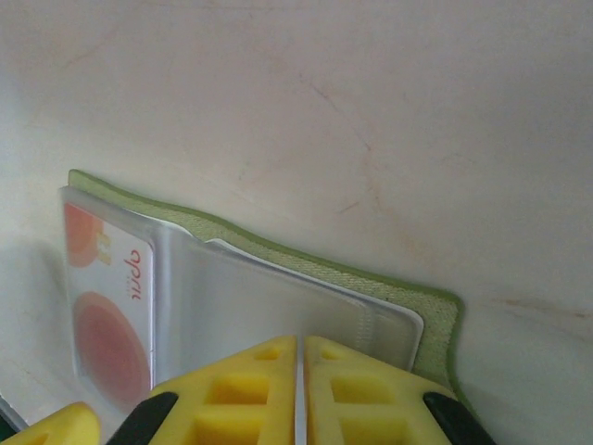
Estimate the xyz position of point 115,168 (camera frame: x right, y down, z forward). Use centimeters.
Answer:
(-6.9, -2.1, 13.8)

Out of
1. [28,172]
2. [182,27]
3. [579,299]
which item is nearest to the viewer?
[579,299]

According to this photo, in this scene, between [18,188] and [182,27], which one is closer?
[182,27]

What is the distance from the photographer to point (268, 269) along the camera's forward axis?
103 mm

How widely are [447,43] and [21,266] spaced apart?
23.8 centimetres

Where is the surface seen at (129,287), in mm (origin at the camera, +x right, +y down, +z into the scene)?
(-59, 23, 129)

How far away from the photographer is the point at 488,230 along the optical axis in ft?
0.25

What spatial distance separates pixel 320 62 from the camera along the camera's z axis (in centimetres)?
8.7

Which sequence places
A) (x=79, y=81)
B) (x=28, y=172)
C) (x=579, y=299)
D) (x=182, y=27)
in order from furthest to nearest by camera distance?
1. (x=28, y=172)
2. (x=79, y=81)
3. (x=182, y=27)
4. (x=579, y=299)

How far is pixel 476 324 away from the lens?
0.265ft

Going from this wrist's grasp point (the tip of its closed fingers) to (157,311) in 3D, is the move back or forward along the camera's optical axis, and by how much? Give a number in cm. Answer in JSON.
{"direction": "forward", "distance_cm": 3.2}

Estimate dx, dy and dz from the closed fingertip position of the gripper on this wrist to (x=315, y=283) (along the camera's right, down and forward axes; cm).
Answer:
(0.4, -1.8, 0.3)

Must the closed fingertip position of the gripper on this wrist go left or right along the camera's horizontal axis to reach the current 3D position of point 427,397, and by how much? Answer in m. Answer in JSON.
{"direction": "right", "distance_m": 0.022}

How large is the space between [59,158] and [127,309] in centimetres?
7.7

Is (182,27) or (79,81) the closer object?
(182,27)

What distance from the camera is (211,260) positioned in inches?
4.44

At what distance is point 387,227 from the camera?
0.09m

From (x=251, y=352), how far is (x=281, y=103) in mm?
62

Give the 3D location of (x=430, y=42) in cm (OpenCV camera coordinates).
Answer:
(2.8, -3.7, 7.3)

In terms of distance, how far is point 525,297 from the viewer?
74mm

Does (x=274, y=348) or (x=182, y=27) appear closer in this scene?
(x=274, y=348)

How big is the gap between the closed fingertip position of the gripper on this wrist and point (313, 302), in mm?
13

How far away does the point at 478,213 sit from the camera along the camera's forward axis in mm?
76

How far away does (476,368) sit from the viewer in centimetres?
8.3

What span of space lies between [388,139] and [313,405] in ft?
0.19

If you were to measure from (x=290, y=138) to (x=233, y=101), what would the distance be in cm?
2.1
